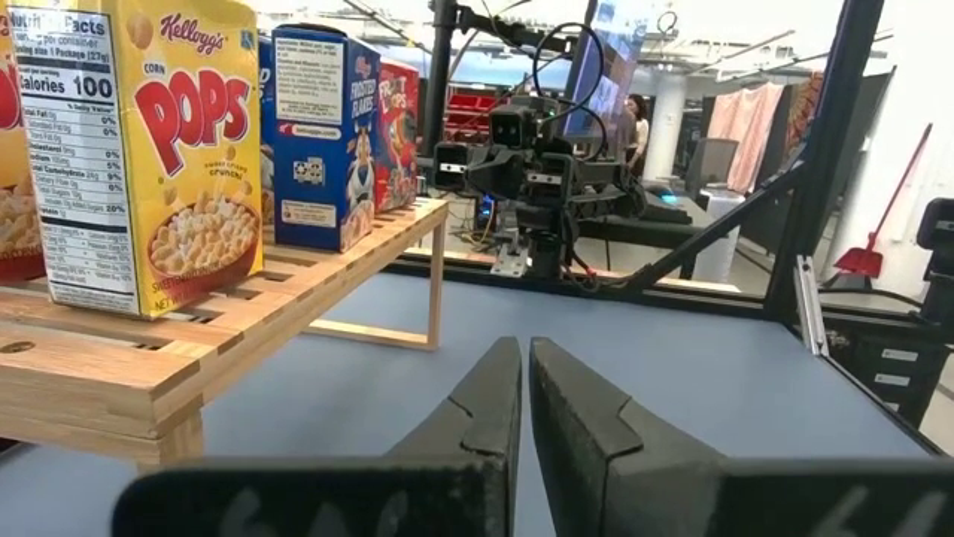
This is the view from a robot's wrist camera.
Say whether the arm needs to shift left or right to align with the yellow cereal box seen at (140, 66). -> The yellow cereal box seen at (140, 66)? left.
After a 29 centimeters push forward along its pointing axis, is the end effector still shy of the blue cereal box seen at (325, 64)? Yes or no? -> No
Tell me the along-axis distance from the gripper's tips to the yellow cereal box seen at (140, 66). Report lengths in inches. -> Around 2.8 inches forward.
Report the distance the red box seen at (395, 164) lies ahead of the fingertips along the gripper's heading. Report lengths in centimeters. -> Roughly 29.6 centimeters.
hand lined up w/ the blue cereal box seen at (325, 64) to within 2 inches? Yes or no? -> No
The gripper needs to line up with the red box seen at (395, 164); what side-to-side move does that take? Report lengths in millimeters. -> 79 millimeters to the left, roughly.
